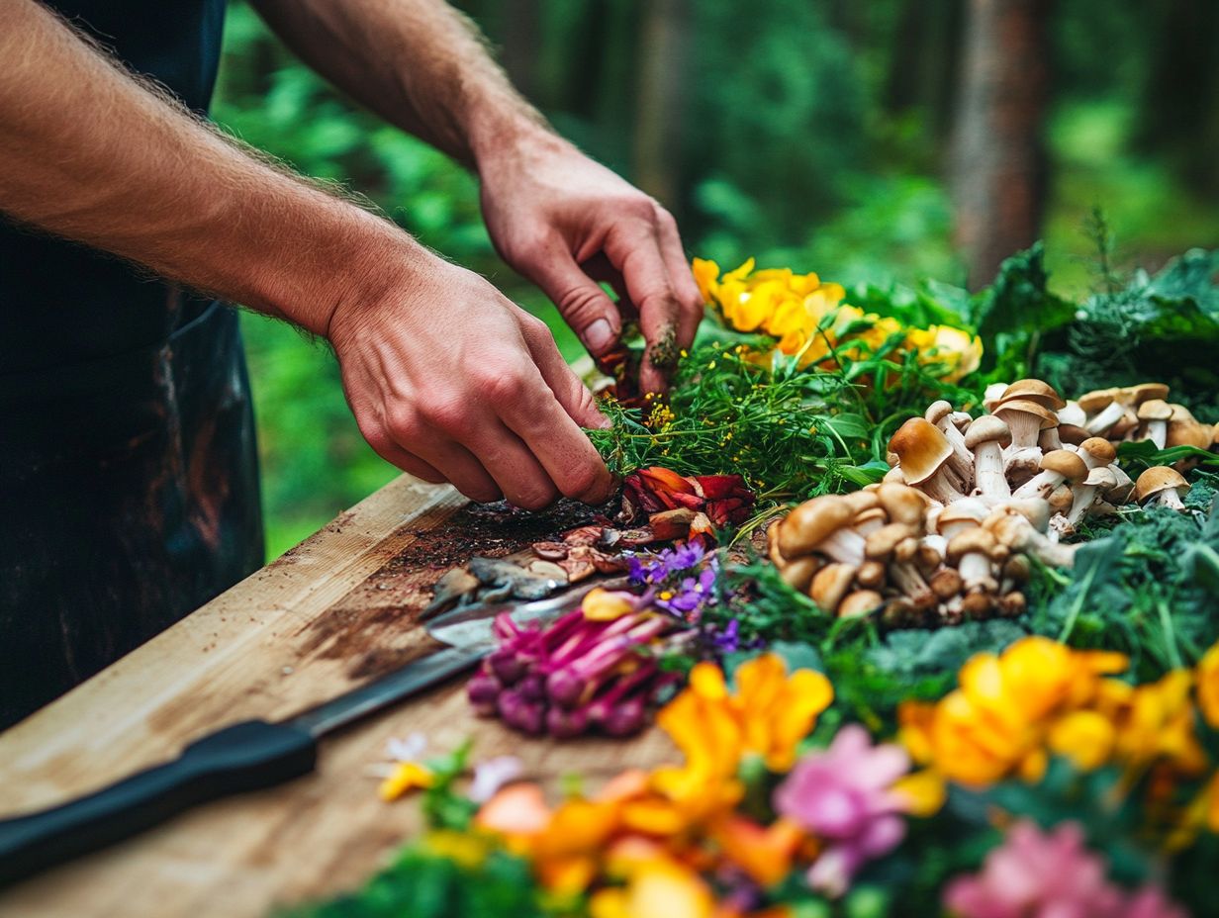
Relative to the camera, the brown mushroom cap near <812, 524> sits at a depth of 585 mm.
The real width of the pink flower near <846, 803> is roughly 52 mm.
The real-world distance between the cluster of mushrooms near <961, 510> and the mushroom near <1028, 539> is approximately 35 mm.
